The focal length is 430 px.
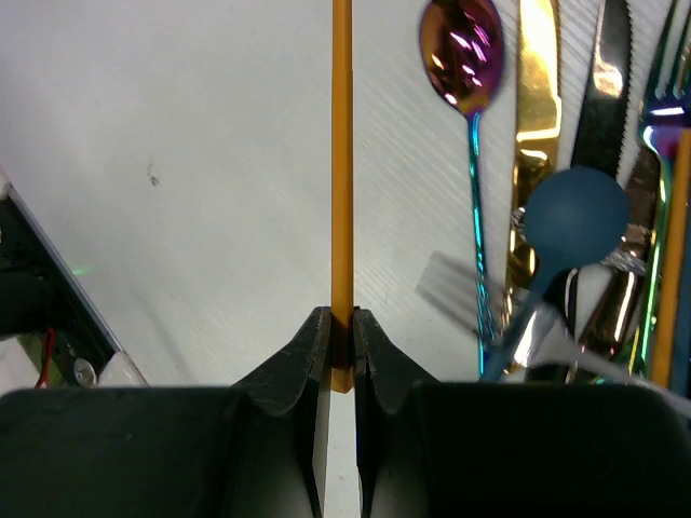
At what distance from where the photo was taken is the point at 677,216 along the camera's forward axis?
0.17 meters

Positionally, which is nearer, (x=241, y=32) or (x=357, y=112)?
(x=357, y=112)

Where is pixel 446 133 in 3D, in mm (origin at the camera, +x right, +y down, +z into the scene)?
(53, -63, 216)

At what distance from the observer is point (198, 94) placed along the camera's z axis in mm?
286

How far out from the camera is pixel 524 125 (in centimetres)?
19.7

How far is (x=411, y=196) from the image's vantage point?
0.750 ft

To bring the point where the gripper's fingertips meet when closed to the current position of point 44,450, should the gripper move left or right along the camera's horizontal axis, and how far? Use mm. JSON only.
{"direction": "left", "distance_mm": 22}

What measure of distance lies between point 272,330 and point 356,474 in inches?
4.17

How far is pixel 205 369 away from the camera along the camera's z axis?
1.043 feet

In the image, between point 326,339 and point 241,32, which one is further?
point 241,32

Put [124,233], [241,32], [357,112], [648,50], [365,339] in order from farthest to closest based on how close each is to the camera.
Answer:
1. [124,233]
2. [241,32]
3. [357,112]
4. [648,50]
5. [365,339]

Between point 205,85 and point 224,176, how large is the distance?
0.06 metres

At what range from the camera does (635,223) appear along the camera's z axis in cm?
18.1

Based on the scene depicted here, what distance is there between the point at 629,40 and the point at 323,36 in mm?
149

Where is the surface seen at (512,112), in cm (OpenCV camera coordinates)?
(8.1, -6.8, 20.0)

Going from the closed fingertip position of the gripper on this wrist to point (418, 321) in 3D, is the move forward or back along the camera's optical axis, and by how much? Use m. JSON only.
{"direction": "forward", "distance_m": 0.087}

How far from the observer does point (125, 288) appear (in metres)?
0.35

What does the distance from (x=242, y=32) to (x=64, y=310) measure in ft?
0.98

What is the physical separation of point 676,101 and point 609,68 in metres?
0.03

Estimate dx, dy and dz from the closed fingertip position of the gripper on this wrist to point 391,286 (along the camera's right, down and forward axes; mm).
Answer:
(28, -4, 92)

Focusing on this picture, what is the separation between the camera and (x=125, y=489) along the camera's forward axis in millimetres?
29

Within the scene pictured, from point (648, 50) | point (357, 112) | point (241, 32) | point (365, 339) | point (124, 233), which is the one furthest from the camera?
point (124, 233)

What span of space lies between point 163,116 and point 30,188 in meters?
0.19

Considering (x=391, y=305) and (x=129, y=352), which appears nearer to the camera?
(x=391, y=305)

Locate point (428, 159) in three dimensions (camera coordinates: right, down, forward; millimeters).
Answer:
(45, -51, 222)

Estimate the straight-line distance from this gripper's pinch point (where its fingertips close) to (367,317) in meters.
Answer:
0.02

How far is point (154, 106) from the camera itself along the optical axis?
30.6 centimetres
